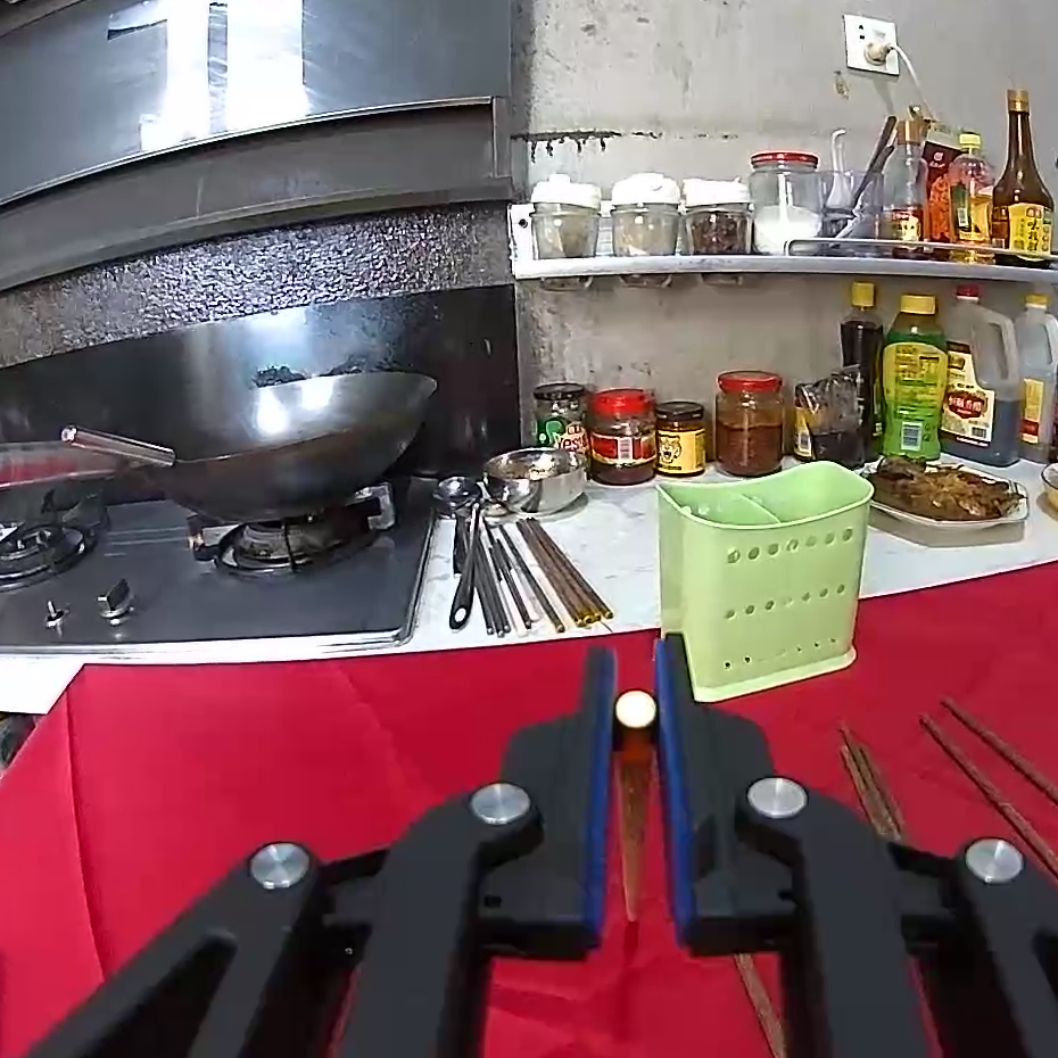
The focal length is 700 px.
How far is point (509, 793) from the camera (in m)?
0.075
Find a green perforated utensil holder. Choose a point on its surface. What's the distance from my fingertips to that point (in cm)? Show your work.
Where the fingertips would meet: pixel (625, 681), depth ≈ 13.1 cm
Green perforated utensil holder: pixel (757, 560), depth ≈ 43.8 cm
Forward = object depth - fingertip depth = 43.8 - 13.1 = 30.7 cm
Right of the fingertips ≈ 8.3 cm
Down from the fingertips ≈ 0.5 cm
Straight-line distance = √(forward² + right² + down²) = √(30.7² + 8.3² + 0.5²) = 31.8 cm
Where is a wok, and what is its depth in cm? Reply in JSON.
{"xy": [296, 447], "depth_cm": 55.5}
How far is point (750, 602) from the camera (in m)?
0.448
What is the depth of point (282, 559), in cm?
65.5
